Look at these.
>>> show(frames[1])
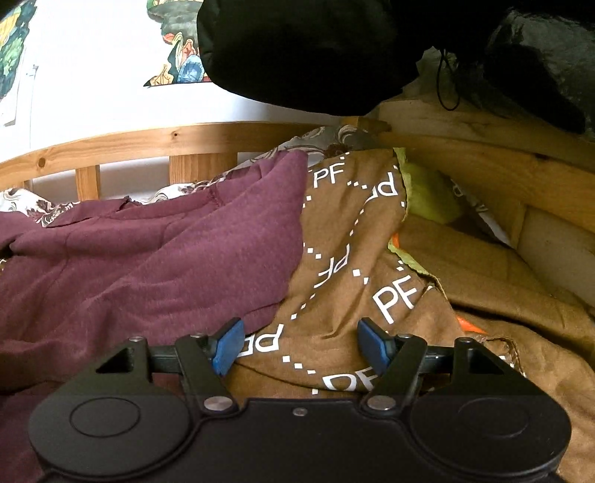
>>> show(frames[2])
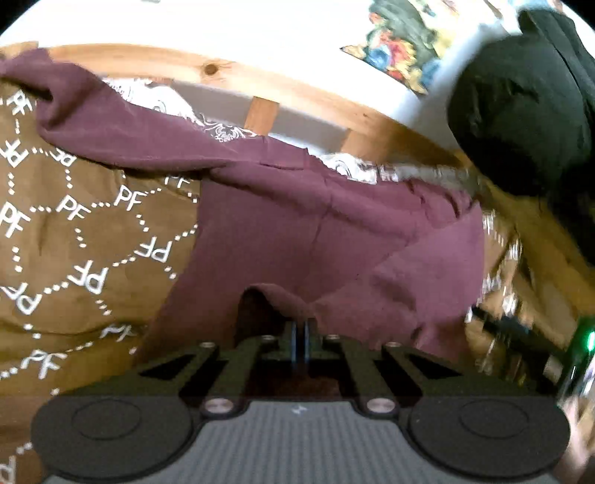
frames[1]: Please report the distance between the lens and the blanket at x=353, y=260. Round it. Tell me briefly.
Estimated at 0.19 m.
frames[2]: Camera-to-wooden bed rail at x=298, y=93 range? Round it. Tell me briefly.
About 0.43 m.
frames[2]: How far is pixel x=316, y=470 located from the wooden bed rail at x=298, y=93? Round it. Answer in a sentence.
I'd say 0.51 m.
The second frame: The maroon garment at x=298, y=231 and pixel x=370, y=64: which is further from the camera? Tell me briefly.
Pixel x=370, y=64, I'd say.
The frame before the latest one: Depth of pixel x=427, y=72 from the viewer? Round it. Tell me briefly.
Close to 0.26 m.
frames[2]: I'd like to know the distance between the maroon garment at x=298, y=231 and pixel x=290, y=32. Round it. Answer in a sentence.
I'd say 0.41 m.
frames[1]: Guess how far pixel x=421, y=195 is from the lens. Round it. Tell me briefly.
0.27 m or so.
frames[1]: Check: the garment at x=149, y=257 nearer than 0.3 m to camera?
Yes
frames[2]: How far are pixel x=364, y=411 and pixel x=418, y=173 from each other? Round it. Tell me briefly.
About 0.50 m.
